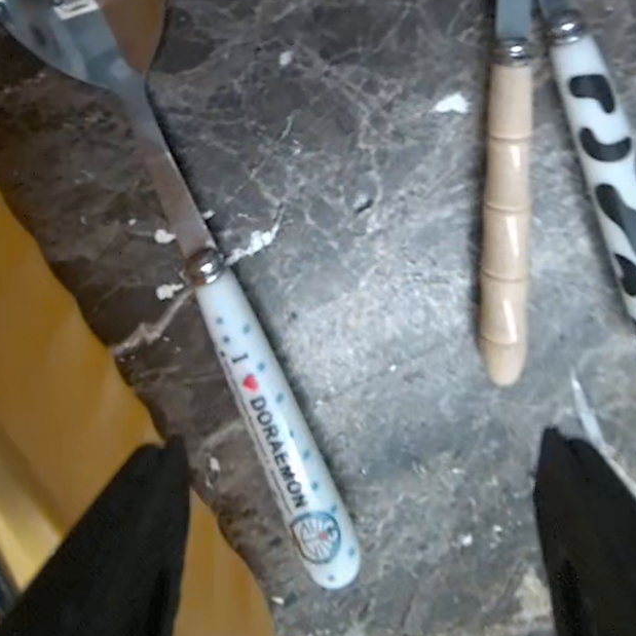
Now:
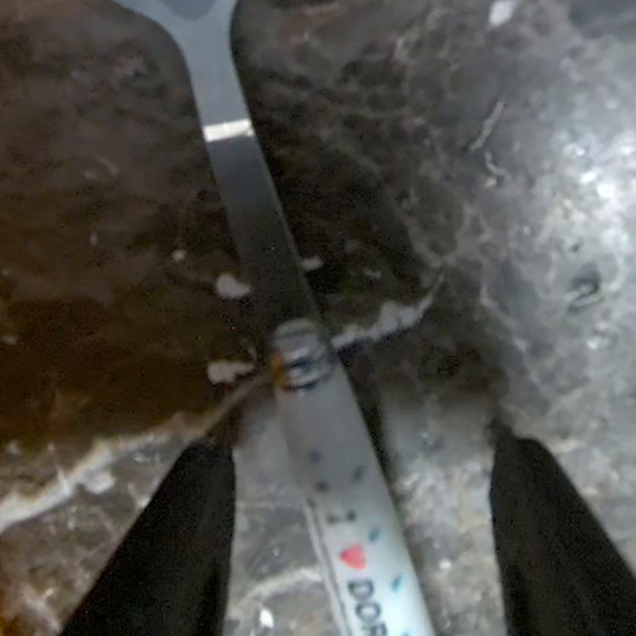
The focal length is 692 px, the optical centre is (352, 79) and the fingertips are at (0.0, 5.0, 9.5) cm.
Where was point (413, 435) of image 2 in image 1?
[282, 314]
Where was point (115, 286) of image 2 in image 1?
[97, 246]
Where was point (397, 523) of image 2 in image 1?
[279, 368]
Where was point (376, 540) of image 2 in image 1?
[263, 370]
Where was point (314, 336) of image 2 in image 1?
[215, 258]
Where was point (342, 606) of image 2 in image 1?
[254, 428]
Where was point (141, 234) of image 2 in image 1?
[109, 212]
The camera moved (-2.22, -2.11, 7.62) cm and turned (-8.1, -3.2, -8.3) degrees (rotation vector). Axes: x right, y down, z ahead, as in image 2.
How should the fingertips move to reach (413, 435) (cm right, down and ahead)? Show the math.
In image 1: (282, 314)
Lens distortion: small
With the camera's turn undone = (282, 314) rotated by (8.1, 3.2, 8.3) degrees = (298, 199)
Parallax in y = 199 - 435 = -236 px
Pixels from centre = 199 - 79 = 120 px
Depth = (focal length * move down - pixels from centre * move ahead) / parallax = (692 * (-2.11) - 120 * 7.62) / (-236) = (-1460.12 - 914.4) / (-236) = -2374.52 / (-236) = 10.1 cm
Right of the camera ~ 0.9 cm
Down from the camera ~ 4.8 cm
Offset = (right, down, depth) - fingertips = (0.9, 4.8, 10.1) - (0.0, 5.0, 9.5) = (0.9, -0.2, 0.6) cm
If I closed now, would that point be between the fingertips? maybe
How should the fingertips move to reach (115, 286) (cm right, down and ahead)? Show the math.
In image 1: (97, 246)
Lens distortion: small
With the camera's turn undone = (97, 246) rotated by (8.1, 3.2, 8.3) degrees = (131, 109)
Parallax in y = 109 - 286 = -177 px
Pixels from centre = 109 - 79 = 30 px
Depth = (focal length * move down - pixels from centre * move ahead) / parallax = (692 * (-2.11) - 30 * 7.62) / (-177) = (-1460.12 - 228.6) / (-177) = -1688.72 / (-177) = 9.5 cm
Right of the camera ~ -3.3 cm
Down from the camera ~ 2.7 cm
Offset = (right, down, depth) - fingertips = (-3.3, 2.7, 9.5) - (0.0, 5.0, 9.5) = (-3.3, -2.3, 0.0) cm
If I closed now, would that point be between the fingertips? no
